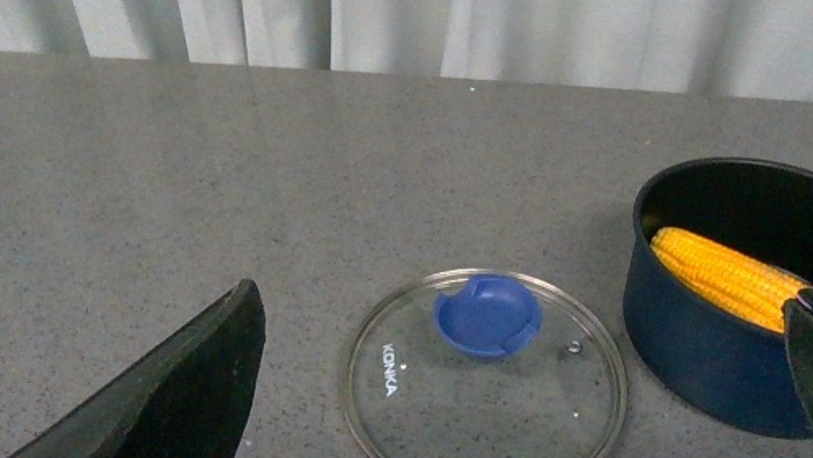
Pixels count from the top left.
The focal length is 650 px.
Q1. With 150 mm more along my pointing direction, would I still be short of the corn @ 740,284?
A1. yes

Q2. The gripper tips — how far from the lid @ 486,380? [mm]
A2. 301 mm away.

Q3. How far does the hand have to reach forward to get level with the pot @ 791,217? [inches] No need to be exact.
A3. Roughly 11 in.

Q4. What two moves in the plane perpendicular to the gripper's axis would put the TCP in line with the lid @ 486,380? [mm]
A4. The in-plane displacement from the gripper axis to the lid @ 486,380 amounts to 8 mm to the right and 231 mm down.

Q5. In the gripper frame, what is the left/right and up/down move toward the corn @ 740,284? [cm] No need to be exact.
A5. The gripper should go 15 cm to the right and 17 cm down.

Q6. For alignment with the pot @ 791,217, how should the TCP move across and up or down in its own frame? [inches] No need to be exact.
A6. In the gripper frame, pointing the fingers straight at the pot @ 791,217 calls for a shift of 9 in to the right and 7 in down.

